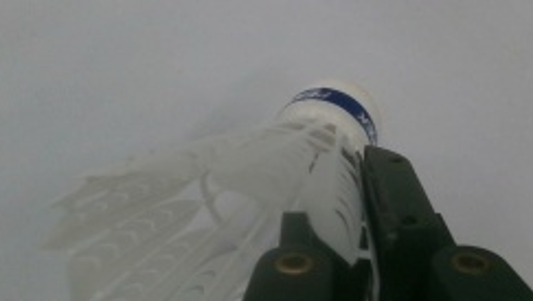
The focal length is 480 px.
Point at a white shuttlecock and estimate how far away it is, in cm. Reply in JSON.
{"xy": [137, 253], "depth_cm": 10.9}
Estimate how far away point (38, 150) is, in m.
0.135
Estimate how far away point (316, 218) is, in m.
0.091
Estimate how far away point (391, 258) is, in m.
0.076
